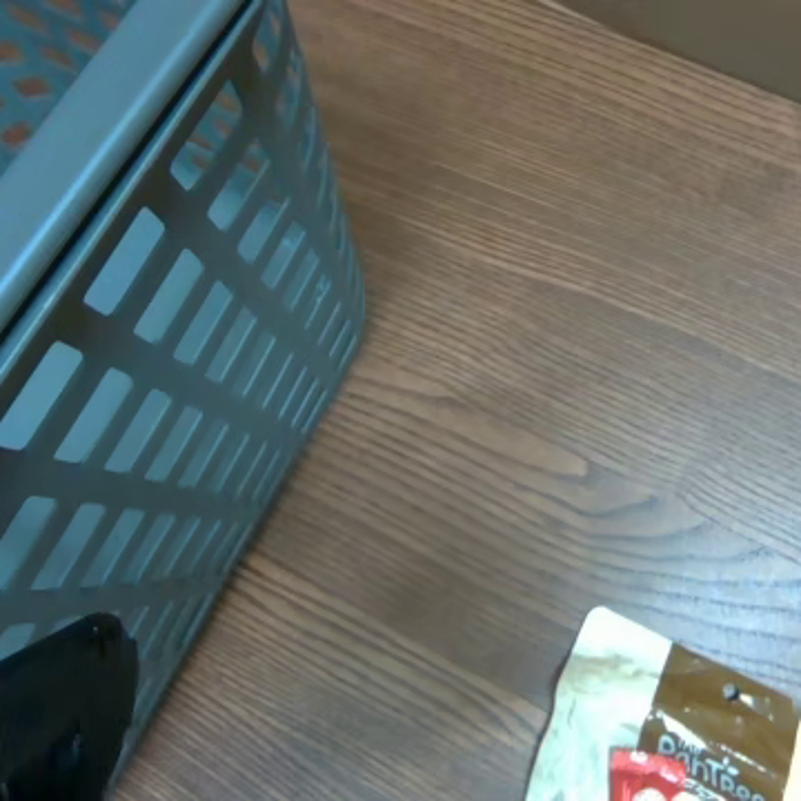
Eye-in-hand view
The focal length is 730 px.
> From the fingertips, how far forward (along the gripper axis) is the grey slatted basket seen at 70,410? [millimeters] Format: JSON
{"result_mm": 85}
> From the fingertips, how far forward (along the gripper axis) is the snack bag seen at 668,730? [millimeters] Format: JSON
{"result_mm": 168}
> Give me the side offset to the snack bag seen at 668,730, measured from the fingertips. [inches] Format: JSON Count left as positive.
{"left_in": -3.0}
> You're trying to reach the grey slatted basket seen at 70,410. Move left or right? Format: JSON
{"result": "left"}
